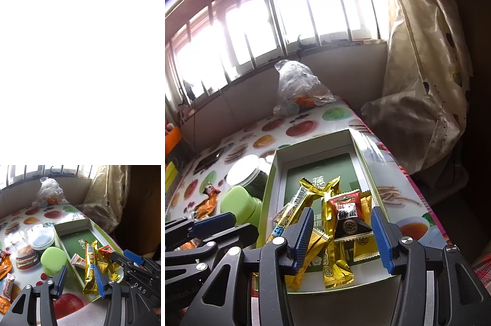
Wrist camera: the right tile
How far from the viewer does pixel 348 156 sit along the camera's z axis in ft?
0.877

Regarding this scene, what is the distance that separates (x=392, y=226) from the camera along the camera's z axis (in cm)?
8.7

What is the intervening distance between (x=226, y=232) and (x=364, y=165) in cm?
17.9

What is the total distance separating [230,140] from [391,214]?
638 millimetres

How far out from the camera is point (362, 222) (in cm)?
13.0

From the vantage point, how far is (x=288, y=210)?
161 mm

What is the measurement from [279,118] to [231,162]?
237 millimetres

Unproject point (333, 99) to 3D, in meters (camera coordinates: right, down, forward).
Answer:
(0.016, -0.198, 0.454)

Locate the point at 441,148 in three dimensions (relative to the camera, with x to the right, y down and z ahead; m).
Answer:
(0.373, -0.053, 0.411)

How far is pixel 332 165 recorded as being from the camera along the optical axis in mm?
263

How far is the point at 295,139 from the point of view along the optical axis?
37.8 centimetres

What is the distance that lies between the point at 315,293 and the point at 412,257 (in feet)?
0.305

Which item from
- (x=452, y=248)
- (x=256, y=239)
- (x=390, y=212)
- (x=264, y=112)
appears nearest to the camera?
(x=452, y=248)

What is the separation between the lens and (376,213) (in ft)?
0.340

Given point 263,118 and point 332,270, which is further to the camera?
point 263,118

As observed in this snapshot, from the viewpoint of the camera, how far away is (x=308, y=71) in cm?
42.9

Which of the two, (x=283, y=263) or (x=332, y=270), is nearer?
(x=283, y=263)

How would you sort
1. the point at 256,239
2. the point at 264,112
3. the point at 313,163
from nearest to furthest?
the point at 256,239 → the point at 313,163 → the point at 264,112

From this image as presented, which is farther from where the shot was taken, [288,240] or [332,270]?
[332,270]

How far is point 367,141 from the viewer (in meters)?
0.294

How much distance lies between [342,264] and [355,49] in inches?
27.83

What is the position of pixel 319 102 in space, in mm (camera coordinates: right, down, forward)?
(-29, -194, 474)

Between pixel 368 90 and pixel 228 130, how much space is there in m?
0.674
